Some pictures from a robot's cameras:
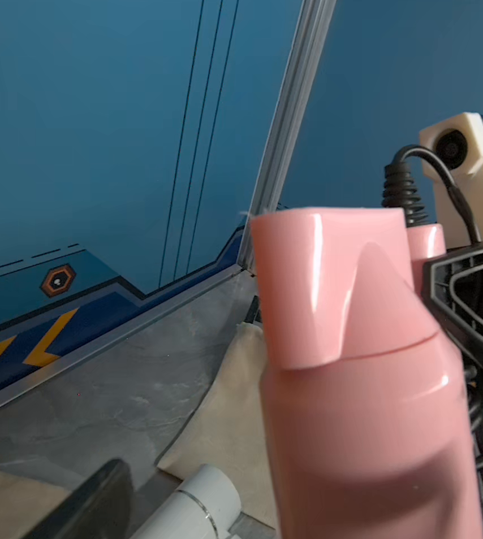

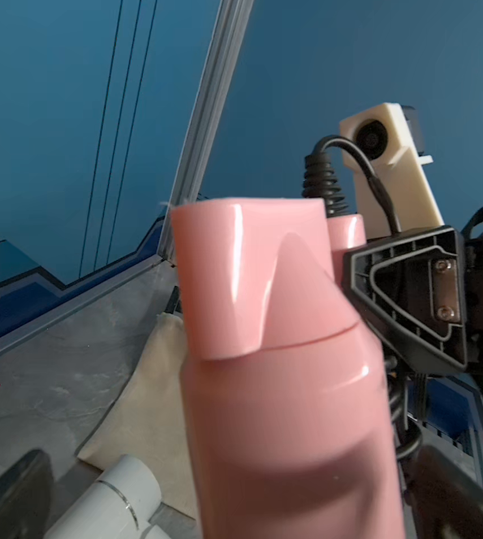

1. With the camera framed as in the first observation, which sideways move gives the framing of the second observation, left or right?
right
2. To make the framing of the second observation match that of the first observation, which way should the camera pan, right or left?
left
